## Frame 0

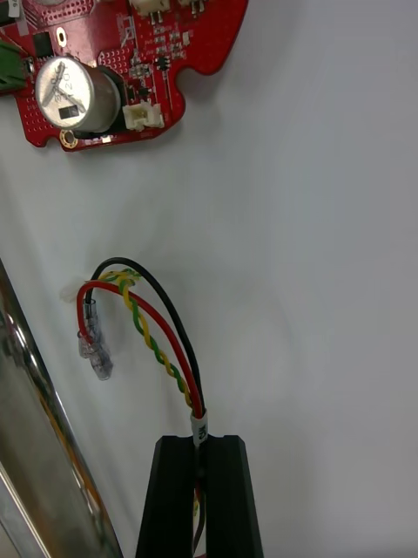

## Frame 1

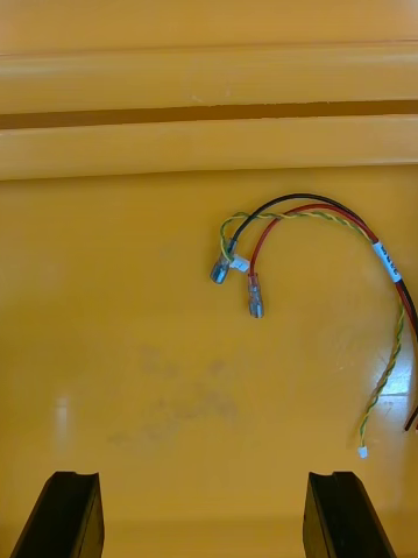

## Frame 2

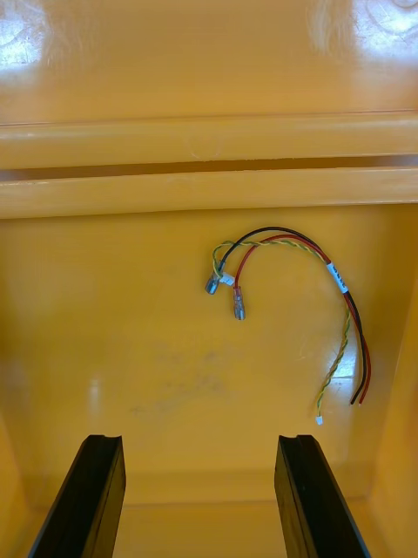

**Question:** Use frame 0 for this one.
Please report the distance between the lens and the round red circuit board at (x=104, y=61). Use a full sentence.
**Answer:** Seen from the camera, the round red circuit board at (x=104, y=61) lies at a depth of 9.1 cm.

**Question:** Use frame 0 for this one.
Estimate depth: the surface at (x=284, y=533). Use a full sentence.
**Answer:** The z-distance from the camera to the surface at (x=284, y=533) is 15.7 cm.

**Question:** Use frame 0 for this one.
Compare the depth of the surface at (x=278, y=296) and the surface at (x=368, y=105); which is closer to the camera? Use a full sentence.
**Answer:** The surface at (x=278, y=296) and the surface at (x=368, y=105) differ in depth, and the closer of them is the surface at (x=368, y=105).

